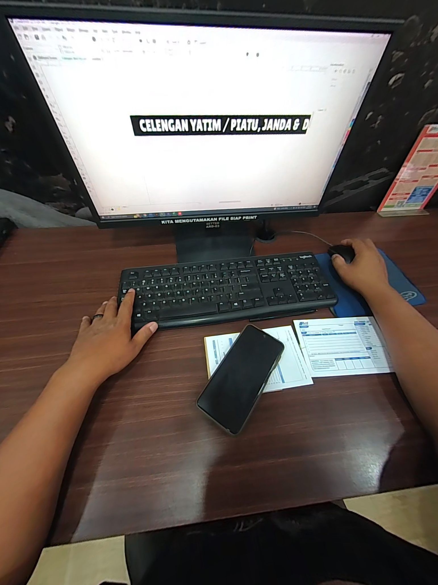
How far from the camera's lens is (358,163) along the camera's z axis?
1.859 ft

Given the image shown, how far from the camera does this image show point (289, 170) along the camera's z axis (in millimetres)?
428

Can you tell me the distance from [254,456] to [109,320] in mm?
302

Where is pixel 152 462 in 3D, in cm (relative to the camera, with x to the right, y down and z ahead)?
(-9.1, 23.2, 29.4)

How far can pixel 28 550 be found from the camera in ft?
0.731

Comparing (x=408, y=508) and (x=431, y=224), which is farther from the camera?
(x=408, y=508)

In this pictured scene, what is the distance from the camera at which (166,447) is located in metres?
0.304

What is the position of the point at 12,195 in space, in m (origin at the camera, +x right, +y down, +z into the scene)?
(-0.506, -0.236, 0.526)

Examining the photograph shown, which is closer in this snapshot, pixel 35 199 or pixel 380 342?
pixel 380 342

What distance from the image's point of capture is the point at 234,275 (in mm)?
464

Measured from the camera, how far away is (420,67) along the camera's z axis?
1.375 feet

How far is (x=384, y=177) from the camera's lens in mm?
595

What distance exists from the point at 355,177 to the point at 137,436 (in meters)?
0.779

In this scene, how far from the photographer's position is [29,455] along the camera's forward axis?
0.779 ft

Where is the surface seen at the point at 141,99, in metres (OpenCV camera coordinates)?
(-0.113, -0.281, 0.314)

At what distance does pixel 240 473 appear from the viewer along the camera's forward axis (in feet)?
0.942

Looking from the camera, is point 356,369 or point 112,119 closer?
point 112,119

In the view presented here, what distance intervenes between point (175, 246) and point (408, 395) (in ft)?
1.733

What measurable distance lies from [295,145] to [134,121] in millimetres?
277

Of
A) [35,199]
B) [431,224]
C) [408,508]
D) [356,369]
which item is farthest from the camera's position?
[408,508]

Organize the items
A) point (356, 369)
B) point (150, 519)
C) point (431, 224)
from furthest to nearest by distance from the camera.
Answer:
point (431, 224)
point (356, 369)
point (150, 519)

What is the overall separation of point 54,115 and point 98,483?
1.686 ft

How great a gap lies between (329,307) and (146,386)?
377 mm
